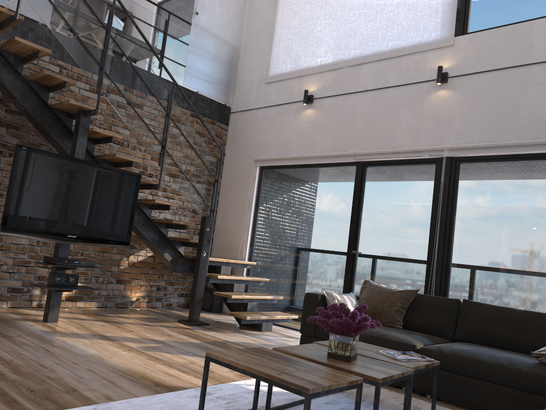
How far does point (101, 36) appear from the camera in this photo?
444cm

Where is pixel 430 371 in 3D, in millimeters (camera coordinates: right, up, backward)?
(1098, -1110, -3294)

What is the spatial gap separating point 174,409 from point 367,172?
12.0 ft

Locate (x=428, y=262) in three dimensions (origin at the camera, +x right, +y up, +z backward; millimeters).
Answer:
(1562, -503, -4752)

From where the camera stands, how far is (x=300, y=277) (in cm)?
578

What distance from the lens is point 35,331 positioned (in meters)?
3.89

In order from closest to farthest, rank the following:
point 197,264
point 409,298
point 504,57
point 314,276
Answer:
point 409,298, point 504,57, point 197,264, point 314,276

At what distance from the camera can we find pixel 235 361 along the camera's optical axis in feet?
7.13

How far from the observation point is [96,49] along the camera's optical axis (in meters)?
4.41

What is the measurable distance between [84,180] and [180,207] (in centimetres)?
208

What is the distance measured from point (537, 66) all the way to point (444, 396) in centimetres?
305

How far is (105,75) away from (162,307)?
3.08 metres

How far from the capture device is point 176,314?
5823mm

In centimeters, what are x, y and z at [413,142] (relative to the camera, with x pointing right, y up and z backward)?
(148, 74, -498)

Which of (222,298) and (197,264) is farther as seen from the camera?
(222,298)

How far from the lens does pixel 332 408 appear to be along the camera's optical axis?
9.19 ft

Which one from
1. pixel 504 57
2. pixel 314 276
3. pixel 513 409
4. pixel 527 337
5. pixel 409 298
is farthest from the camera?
pixel 314 276

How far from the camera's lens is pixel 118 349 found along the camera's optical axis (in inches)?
142

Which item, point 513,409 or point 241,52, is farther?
point 241,52

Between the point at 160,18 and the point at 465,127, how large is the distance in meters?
4.05

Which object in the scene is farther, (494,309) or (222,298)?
(222,298)

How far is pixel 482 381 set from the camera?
10.1 feet

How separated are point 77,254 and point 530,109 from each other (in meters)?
4.86
